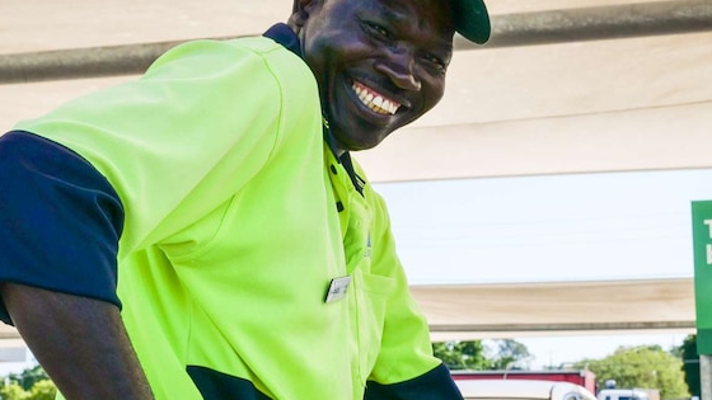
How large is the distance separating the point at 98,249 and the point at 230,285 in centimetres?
33

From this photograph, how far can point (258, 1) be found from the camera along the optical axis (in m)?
7.33

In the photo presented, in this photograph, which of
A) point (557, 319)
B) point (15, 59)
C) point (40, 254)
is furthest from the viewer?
point (557, 319)

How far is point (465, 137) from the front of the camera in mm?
10446

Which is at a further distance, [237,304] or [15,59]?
[15,59]

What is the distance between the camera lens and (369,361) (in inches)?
85.8

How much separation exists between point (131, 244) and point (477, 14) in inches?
29.6

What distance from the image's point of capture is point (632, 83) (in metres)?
8.73

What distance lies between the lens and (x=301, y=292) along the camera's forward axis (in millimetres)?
1721

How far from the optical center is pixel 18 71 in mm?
6475

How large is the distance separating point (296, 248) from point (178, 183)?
11.4 inches

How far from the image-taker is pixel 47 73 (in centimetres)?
649

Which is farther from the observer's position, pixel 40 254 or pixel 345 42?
pixel 345 42

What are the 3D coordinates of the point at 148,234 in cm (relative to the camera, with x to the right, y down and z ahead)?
(-24, 4, 148)

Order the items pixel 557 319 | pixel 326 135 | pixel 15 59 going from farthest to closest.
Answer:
pixel 557 319, pixel 15 59, pixel 326 135

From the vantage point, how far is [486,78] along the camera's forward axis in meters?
8.47

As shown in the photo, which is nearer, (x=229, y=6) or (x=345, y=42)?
(x=345, y=42)

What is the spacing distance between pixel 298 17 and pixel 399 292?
60 centimetres

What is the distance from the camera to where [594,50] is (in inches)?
315

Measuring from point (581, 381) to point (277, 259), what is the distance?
2330 centimetres

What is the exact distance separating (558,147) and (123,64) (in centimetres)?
521

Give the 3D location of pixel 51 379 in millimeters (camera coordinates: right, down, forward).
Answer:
(-329, 194, 1385)

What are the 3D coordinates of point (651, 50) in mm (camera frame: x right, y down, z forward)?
(1843, -935, 7969)
